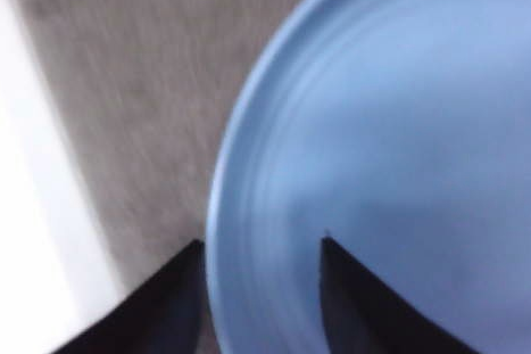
| the blue plate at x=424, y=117 horizontal side vs hand | Right |
| the blue plate ahead of fingertips along the approach axis | 5.5 centimeters |
| the blue plate vertical misalignment, end effector frame | Up 1.6 centimeters |
